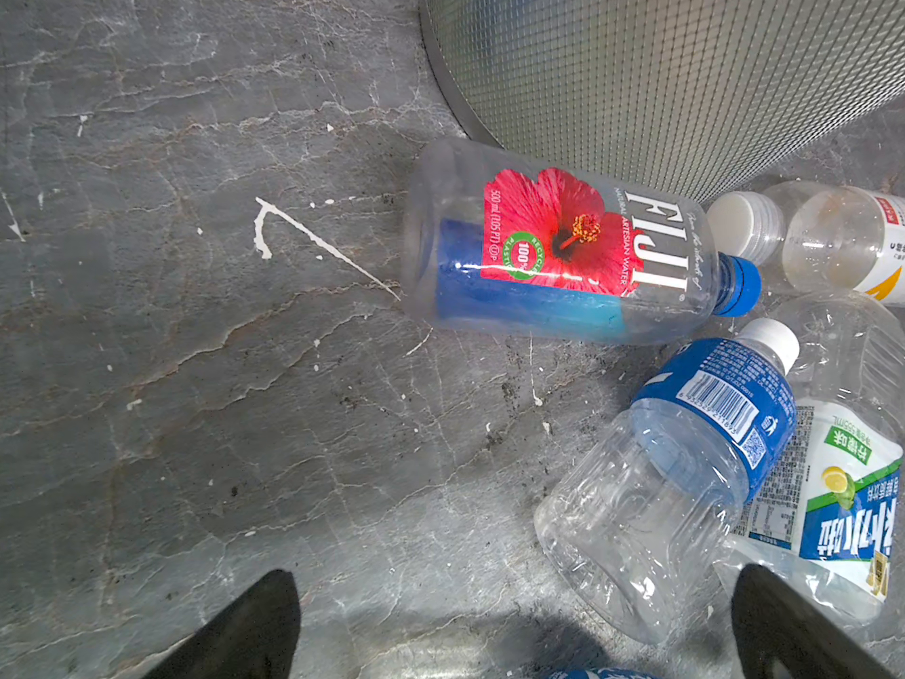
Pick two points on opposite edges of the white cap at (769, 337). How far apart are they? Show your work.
True span ≈ 2.9 cm
Edges: (750, 322), (796, 357)
Span in the image = sqrt((796 - 750)^2 + (357 - 322)^2) = 58 px
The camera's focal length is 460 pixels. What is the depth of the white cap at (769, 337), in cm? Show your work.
Depth = focal length * true span / span in the image = 460 * 2.9 / 58 = 23.0 cm
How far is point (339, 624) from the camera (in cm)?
17.3
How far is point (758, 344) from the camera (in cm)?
22.3
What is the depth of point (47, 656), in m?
0.14
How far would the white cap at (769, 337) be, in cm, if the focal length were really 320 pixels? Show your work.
Depth = focal length * true span / span in the image = 320 * 2.9 / 58 = 16.0 cm
